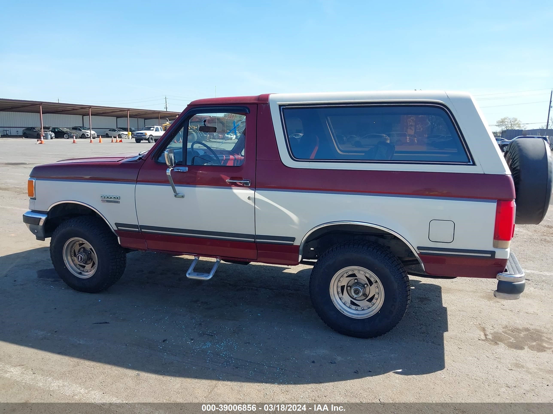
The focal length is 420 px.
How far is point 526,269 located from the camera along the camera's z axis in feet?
18.4

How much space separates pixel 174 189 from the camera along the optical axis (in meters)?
4.17

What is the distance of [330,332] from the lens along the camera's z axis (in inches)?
156

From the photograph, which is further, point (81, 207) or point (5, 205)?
point (5, 205)

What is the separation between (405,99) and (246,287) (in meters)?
2.80

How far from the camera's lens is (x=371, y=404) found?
9.59 ft

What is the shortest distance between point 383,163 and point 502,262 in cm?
126

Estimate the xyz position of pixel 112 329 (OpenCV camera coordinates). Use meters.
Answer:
(-1.54, 1.15, 3.95)

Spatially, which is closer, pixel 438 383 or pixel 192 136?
pixel 438 383

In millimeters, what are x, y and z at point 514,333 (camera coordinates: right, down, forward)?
(2248, 1194, 3967)

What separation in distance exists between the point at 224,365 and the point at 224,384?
0.86 feet

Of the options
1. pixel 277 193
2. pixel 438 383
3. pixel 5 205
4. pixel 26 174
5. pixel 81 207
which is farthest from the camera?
pixel 26 174

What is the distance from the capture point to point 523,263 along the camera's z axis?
5.85 metres

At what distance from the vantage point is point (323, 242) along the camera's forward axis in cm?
414

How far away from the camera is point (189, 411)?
2.84m

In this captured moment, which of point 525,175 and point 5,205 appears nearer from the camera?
point 525,175

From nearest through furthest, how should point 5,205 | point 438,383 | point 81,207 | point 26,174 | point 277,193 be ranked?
point 438,383 < point 277,193 < point 81,207 < point 5,205 < point 26,174

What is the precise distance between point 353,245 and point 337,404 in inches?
54.7

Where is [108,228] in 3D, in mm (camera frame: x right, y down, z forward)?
(-1877, 241, 4699)

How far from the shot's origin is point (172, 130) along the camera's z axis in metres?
4.27

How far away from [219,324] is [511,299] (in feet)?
8.56

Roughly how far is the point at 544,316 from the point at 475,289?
842 mm

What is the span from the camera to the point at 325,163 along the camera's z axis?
3.77m
